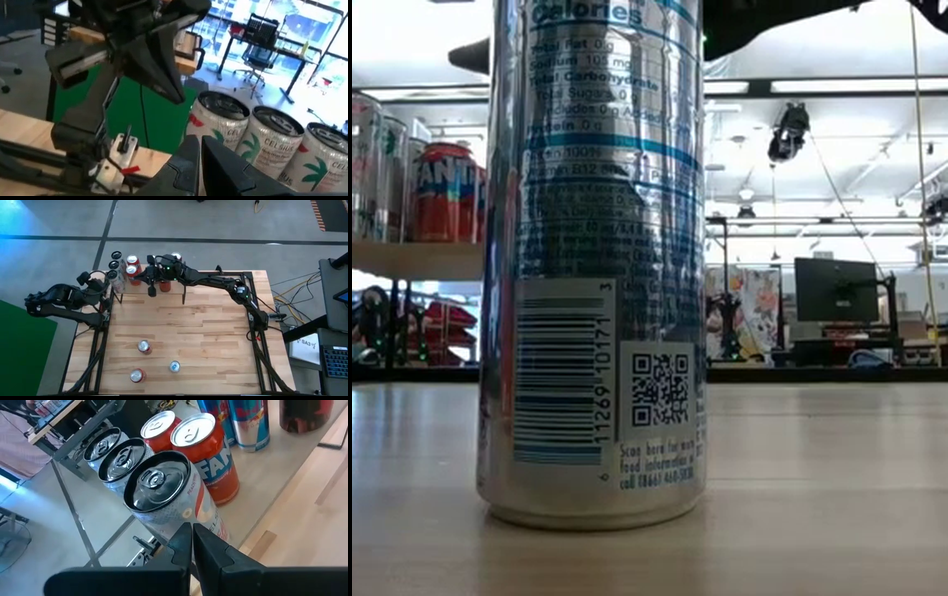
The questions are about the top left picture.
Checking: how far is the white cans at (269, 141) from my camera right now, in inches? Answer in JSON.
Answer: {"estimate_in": 8}
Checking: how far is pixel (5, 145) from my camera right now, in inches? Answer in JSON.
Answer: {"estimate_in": 19}
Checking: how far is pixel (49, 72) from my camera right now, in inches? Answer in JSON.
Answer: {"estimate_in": 99}
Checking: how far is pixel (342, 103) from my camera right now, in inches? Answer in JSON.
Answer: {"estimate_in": 146}
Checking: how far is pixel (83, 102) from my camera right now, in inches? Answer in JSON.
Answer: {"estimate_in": 16}
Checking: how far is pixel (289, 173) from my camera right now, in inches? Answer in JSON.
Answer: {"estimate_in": 9}
